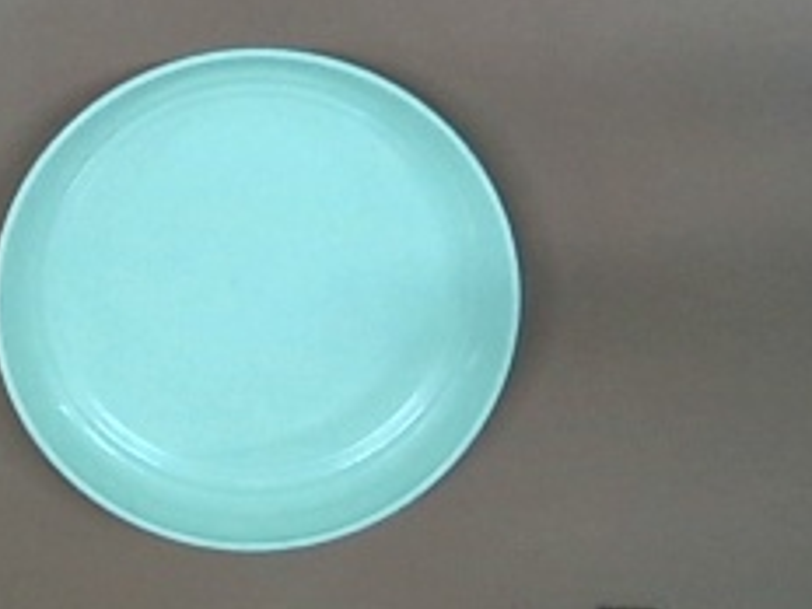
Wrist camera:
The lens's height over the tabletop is 20.0 inches.
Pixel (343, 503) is 0.6 inches above the tabletop.
